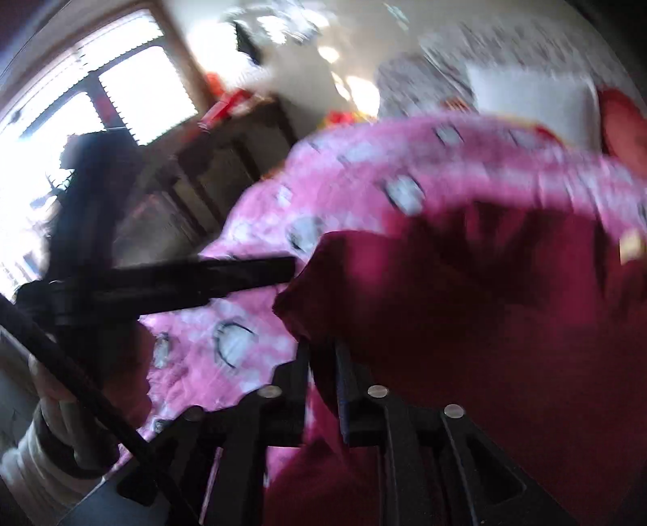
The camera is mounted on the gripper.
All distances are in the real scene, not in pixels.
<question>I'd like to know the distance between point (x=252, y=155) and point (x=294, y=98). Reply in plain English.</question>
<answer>Around 0.900 m, point to point.</answer>
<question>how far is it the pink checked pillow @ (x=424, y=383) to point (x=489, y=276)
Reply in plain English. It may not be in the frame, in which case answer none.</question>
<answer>none</answer>
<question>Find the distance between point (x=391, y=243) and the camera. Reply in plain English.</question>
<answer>Its depth is about 0.142 m.</answer>
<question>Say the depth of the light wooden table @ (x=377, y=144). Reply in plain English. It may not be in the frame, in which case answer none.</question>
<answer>none</answer>
